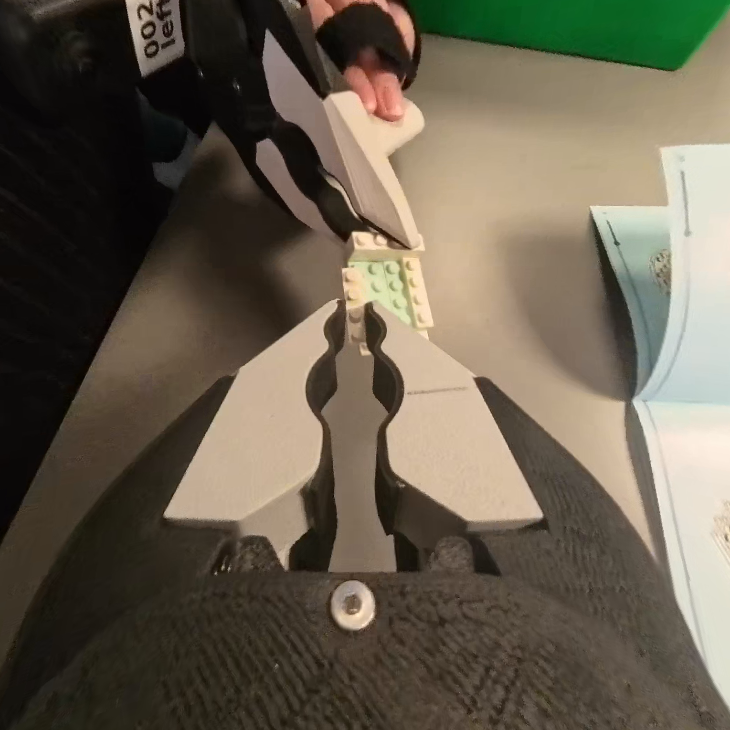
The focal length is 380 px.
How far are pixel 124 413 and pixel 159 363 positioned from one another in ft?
0.102

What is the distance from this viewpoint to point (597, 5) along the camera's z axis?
239 millimetres

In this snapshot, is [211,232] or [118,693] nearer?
[118,693]

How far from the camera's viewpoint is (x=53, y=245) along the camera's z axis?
0.618 feet

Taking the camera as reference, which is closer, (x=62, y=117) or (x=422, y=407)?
(x=422, y=407)

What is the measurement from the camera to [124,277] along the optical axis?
0.236 m

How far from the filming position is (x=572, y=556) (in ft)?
0.203

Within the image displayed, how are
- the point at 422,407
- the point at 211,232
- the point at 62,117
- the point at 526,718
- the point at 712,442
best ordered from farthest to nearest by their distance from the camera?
the point at 211,232 → the point at 712,442 → the point at 62,117 → the point at 422,407 → the point at 526,718

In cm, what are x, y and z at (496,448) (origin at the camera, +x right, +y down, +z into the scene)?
(2.6, 1.6, 7.9)

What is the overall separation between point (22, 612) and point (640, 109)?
0.452 m

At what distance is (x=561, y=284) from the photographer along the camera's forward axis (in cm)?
21.8

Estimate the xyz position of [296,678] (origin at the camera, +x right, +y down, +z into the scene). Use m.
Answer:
(-0.008, 0.036, 0.047)

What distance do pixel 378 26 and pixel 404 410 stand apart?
6.05 inches

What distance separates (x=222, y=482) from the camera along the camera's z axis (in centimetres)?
7.2

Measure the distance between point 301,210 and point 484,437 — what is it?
0.153 metres

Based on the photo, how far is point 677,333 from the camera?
170 mm

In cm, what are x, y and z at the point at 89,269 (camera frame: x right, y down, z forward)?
(-15.7, -5.5, 21.1)

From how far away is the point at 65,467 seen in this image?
197mm

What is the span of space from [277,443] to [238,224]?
0.667 feet

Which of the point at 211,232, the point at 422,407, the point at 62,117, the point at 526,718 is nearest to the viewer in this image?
the point at 526,718

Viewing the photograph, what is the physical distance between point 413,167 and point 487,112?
0.071m

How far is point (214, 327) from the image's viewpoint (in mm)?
218

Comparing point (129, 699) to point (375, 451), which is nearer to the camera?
point (129, 699)
